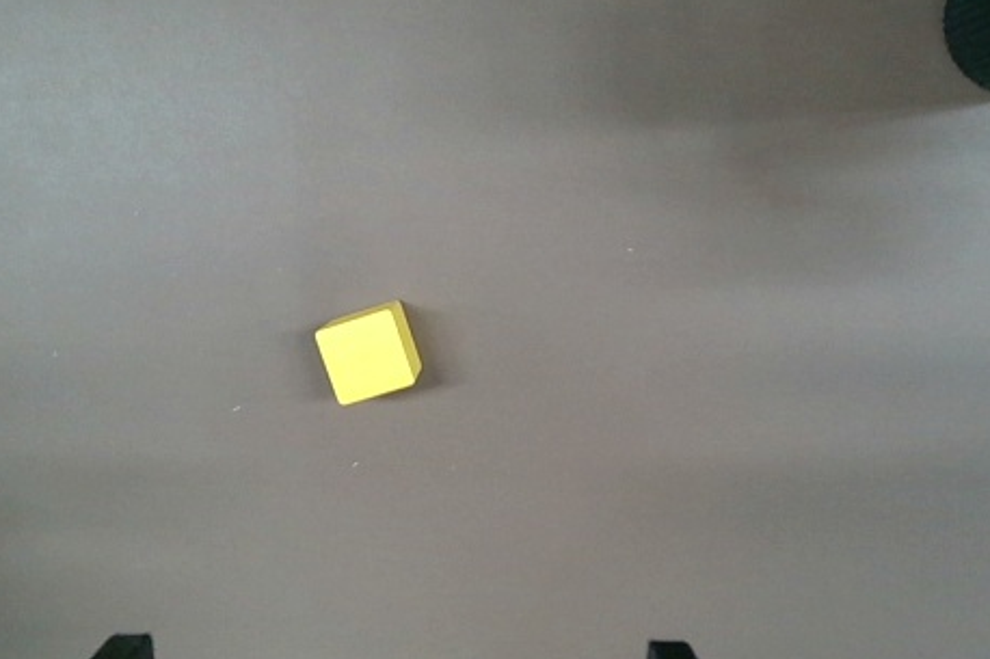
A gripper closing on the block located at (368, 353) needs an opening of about 5.6 centimeters.
